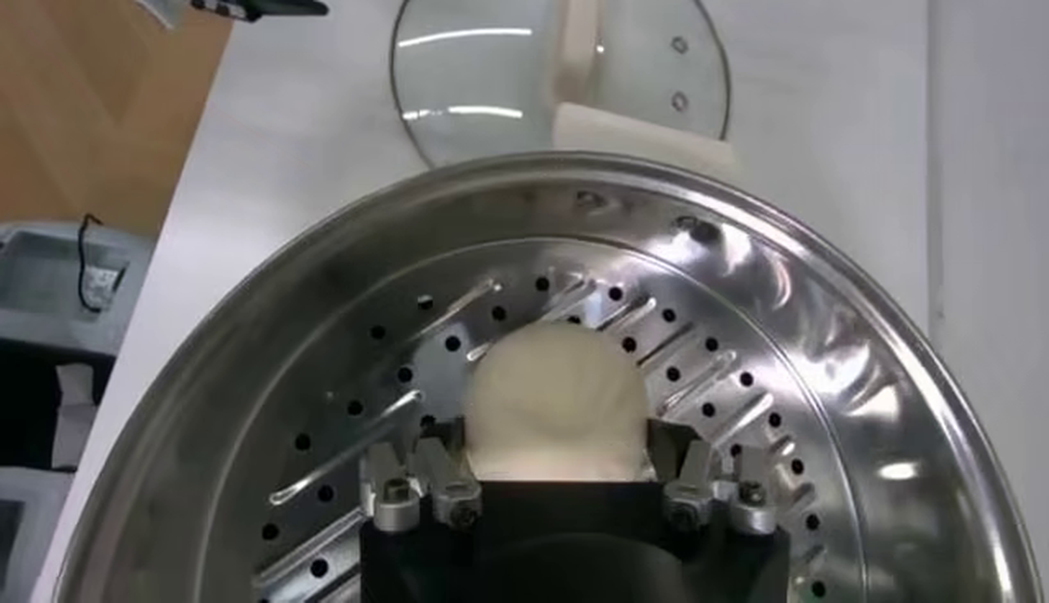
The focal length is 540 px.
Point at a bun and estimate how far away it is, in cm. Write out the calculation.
Position in the image: (553, 407)
Edge pixels: (464, 401), (646, 401)
Size in pixels = 646 - 464 = 182 px
True size ≈ 8.0 cm
Depth = focal length * true size / size in pixels = 540 * 8.0 / 182 = 23.7 cm
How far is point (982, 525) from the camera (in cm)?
17.7
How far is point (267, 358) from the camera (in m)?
0.208
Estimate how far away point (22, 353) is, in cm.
74.4
